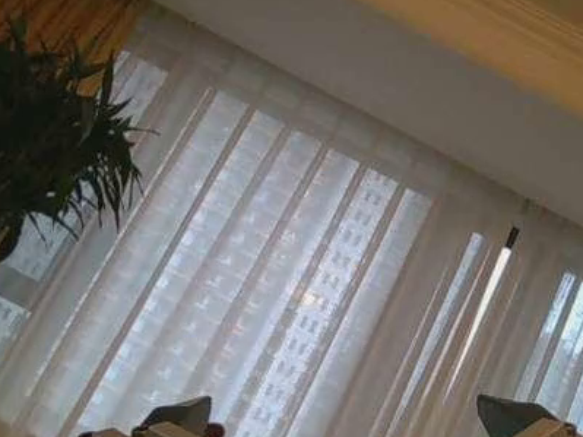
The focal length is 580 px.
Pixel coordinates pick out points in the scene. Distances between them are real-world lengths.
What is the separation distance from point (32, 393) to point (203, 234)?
3.025ft

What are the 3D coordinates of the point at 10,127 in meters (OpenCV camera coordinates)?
(-0.775, -0.247, 1.641)

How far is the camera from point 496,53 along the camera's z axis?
1742 millimetres

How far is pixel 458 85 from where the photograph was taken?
1.895 meters

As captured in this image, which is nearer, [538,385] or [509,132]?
[509,132]

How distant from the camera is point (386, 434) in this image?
227.4cm

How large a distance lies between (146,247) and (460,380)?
1441 millimetres

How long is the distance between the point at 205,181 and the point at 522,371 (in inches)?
63.00

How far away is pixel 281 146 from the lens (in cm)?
256.5

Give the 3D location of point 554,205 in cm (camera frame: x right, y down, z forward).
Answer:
(105.4, -5.3, 226.4)

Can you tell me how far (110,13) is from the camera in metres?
2.489

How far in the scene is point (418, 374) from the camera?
235.1 centimetres

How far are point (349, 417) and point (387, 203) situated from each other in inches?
36.73

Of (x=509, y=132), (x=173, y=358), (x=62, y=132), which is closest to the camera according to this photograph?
(x=62, y=132)

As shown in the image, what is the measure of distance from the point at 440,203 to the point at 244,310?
988 millimetres

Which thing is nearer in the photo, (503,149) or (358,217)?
(503,149)

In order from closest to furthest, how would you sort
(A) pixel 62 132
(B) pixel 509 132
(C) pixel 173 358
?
1. (A) pixel 62 132
2. (B) pixel 509 132
3. (C) pixel 173 358

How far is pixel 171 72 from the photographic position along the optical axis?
8.605 ft

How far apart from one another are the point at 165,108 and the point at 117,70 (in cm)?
27.2

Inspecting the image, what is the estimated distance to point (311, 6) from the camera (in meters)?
1.927

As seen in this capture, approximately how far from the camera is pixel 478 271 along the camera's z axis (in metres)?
2.495

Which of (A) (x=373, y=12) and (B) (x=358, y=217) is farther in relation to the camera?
(B) (x=358, y=217)

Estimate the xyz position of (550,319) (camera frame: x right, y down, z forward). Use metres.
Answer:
(1.150, 0.447, 2.465)
